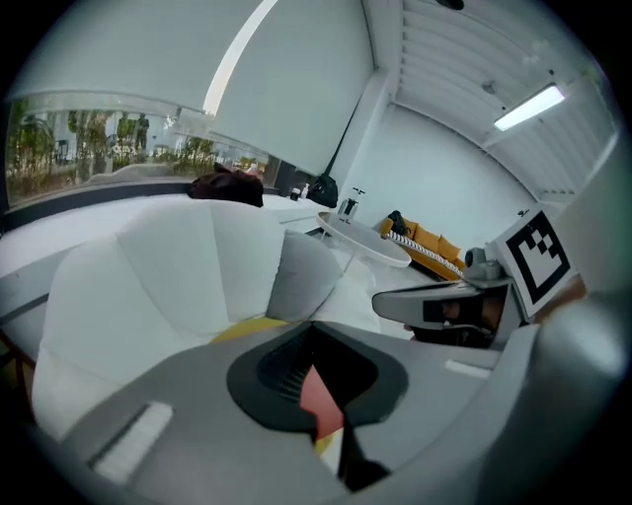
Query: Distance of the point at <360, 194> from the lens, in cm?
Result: 279.5 cm from the camera.
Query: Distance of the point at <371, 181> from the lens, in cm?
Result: 265.0 cm from the camera.
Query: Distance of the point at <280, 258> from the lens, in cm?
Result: 47.8 cm from the camera.
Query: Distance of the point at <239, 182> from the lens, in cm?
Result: 60.3 cm from the camera.
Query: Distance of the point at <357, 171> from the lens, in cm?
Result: 230.5 cm from the camera.
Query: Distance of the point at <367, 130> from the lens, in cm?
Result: 166.0 cm from the camera.
